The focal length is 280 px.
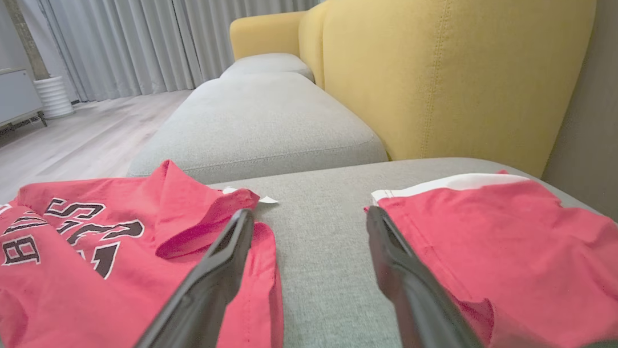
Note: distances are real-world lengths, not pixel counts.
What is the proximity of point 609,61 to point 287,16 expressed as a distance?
2440 millimetres

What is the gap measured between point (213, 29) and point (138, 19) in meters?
0.777

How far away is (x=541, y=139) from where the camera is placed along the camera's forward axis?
0.544 metres

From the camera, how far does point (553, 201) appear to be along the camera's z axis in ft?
0.774

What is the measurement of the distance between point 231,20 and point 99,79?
1667mm

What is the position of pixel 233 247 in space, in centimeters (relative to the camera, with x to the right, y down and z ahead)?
(-2.3, 2.2, 8.4)

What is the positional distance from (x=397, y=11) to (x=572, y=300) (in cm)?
56.5

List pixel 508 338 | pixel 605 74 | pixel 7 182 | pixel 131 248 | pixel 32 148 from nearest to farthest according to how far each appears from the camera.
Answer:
pixel 508 338 → pixel 131 248 → pixel 605 74 → pixel 7 182 → pixel 32 148

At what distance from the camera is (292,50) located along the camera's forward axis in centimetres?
256.0

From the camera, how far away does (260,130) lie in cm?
61.9

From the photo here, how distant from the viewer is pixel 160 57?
3225mm

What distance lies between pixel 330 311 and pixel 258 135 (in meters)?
0.465

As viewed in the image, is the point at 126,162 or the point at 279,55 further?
the point at 279,55

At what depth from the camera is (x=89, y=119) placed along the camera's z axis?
8.034 ft

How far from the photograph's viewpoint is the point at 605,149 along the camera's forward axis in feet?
1.586

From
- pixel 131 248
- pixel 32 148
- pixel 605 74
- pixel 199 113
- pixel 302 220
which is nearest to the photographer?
pixel 131 248

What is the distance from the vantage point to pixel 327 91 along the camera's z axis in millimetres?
1400

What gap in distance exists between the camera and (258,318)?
0.516ft

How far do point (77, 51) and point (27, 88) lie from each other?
3.670 feet

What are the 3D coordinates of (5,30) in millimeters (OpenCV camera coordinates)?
(-2700, -1289, 2406)

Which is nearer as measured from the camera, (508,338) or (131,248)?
(508,338)

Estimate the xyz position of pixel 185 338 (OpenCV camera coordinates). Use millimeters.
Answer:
(-28, 37, 59)

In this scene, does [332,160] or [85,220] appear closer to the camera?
[85,220]
